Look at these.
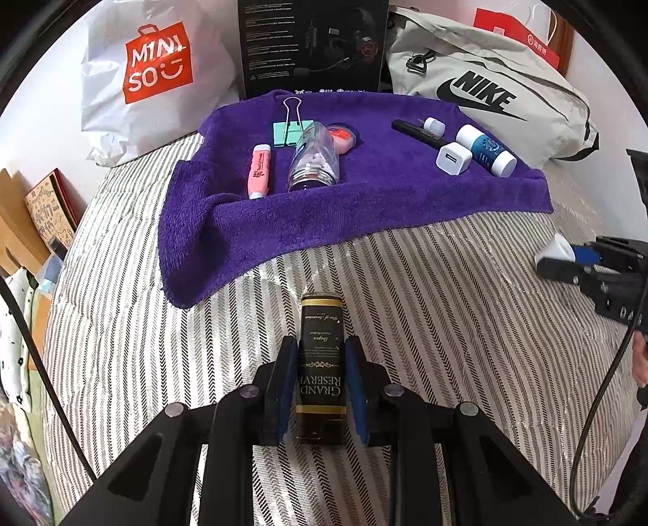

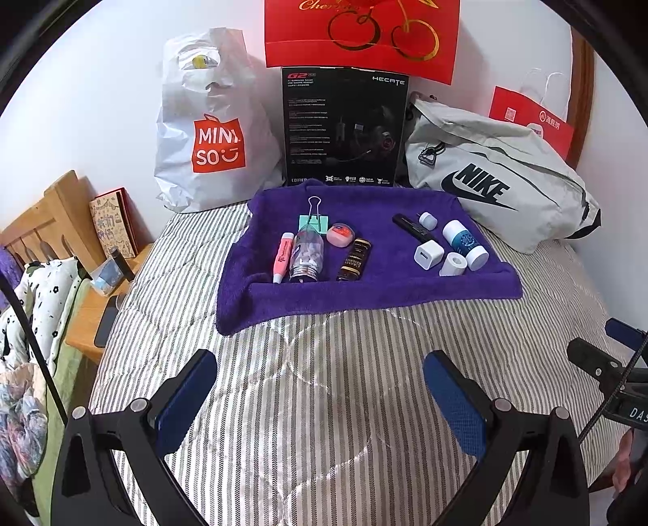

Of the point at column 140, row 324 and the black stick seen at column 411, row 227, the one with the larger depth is the black stick seen at column 411, row 227.
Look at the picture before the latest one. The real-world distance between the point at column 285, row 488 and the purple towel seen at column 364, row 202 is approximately sixteen centimetres.
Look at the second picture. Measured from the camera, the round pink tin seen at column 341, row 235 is thirty-two centimetres away.
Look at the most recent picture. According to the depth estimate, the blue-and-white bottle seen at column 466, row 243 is thirty centimetres from the camera.
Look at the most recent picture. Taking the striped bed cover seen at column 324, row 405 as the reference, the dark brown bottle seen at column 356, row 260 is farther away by ten centimetres.
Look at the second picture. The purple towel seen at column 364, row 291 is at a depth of twenty-five centimetres.
